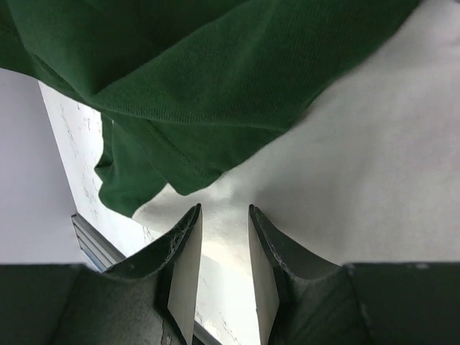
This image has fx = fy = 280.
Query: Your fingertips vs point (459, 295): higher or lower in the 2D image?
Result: higher
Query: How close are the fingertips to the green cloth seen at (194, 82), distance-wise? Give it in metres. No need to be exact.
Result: 0.07 metres
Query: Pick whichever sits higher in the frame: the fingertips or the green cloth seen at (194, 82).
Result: the green cloth seen at (194, 82)
